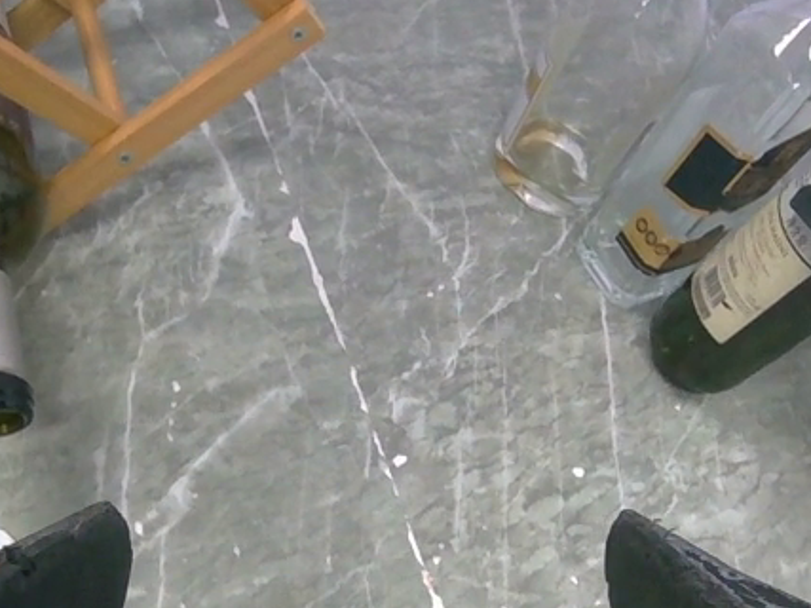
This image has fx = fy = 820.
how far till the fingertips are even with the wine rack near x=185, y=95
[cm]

~27.5 centimeters

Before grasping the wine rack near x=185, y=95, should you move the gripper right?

No

